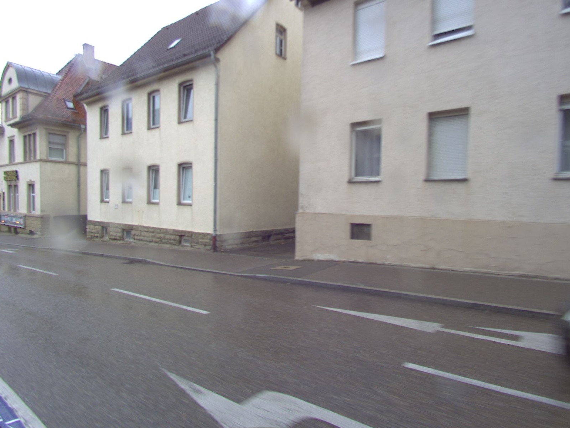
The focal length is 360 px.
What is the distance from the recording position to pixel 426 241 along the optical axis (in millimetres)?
8282

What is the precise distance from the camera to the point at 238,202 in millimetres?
13142

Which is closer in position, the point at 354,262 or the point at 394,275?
the point at 394,275

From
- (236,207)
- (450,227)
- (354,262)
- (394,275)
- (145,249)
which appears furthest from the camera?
(145,249)

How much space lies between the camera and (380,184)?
8.93 metres

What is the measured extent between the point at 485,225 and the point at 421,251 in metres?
1.40

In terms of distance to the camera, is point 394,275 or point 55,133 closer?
point 394,275

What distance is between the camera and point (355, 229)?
940cm

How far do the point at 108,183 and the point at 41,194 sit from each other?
29.4 ft

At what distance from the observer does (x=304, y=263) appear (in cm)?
994

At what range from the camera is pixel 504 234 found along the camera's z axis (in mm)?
7417

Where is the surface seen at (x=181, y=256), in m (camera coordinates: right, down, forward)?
(-3.48, 1.37, 11.76)

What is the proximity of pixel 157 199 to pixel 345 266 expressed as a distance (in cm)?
911

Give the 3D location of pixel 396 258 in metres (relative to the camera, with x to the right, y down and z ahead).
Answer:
(2.66, 1.02, 8.67)

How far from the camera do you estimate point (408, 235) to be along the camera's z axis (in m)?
8.52

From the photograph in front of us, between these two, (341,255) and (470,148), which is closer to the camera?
(470,148)

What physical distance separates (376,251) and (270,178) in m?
6.82

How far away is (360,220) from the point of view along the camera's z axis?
9229 millimetres

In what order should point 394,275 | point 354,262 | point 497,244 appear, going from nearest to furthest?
point 497,244 < point 394,275 < point 354,262

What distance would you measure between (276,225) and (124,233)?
7310 millimetres

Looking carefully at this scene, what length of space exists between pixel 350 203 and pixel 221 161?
515cm

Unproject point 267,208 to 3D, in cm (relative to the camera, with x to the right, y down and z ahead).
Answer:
(-76, -21, 1456)

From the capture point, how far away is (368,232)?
923 centimetres
